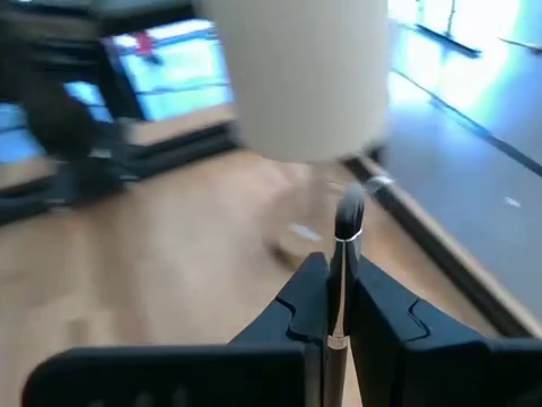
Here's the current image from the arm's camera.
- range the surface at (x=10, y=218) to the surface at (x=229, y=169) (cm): 33.0
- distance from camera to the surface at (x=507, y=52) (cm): 261.3
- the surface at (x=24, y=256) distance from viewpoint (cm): 52.3
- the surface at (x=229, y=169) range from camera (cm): 60.2
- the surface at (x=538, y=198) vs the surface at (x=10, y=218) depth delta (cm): 98.3
